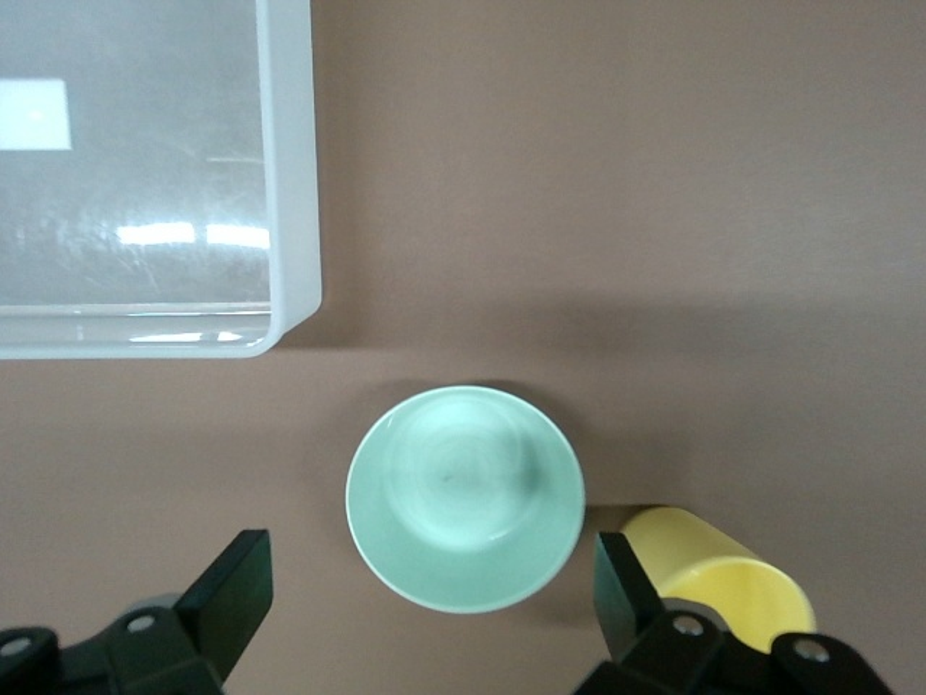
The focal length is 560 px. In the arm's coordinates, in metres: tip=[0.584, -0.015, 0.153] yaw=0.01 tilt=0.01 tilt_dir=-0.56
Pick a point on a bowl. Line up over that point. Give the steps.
Bowl: pixel (466, 497)
Spot straight below the gripper: (448, 438)
Error right in the image ≈ 0.010 m
Error up in the image ≈ -0.036 m
Image right, in the arm's axes = (cos(yaw), sin(yaw)) = (cos(0.01), sin(0.01)) = (1.000, 0.010)
Image up, in the arm's axes = (-sin(yaw), cos(yaw)) = (-0.010, 1.000)
Move = error right × image right + error up × image up = 0.010 × (1.000, 0.010) + (-0.036) × (-0.010, 1.000) = (0.010, -0.036) m
Target = tip + move = (0.584, -0.015) + (0.010, -0.036) = (0.594, -0.051) m
Length of the move = √(0.010² + (-0.036)²) = 0.037 m
Already lined up (within 0.02 m)? 0.037 ≥ 0.02, so no
